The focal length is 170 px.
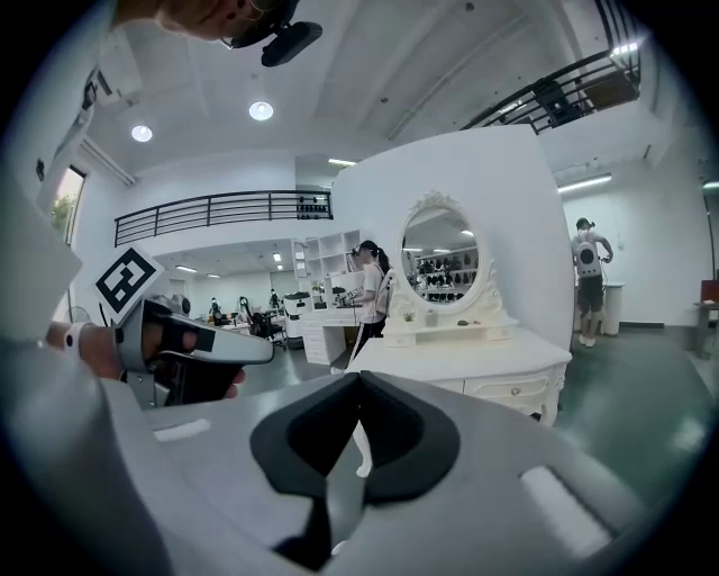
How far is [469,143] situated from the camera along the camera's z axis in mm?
922

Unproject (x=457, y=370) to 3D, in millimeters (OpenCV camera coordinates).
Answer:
(398, 330, 570)

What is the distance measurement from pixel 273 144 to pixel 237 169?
3.863 ft

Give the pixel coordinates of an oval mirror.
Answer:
(437, 253)

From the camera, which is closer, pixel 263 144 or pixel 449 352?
pixel 449 352

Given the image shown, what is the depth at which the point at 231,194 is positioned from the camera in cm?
340.0

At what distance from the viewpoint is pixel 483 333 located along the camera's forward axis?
750 millimetres

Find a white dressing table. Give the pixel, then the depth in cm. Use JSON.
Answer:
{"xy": [472, 361], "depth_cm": 60.5}

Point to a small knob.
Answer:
(516, 390)

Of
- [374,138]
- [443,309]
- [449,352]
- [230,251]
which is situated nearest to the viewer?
[449,352]

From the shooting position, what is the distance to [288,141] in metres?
3.639

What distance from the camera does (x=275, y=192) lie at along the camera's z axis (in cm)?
387.0

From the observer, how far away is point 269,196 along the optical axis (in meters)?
3.803

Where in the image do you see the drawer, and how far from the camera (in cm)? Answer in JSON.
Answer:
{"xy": [492, 386], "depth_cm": 48.8}

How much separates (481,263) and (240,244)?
4.602 m

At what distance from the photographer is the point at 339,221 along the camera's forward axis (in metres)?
3.526

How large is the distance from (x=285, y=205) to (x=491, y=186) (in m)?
4.389

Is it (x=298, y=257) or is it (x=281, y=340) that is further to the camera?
(x=281, y=340)

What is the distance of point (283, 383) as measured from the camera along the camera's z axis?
192.8 centimetres

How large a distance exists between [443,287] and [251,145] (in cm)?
559.4

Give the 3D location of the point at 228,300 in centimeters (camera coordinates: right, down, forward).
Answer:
(-405.2, 45.0, 463.0)
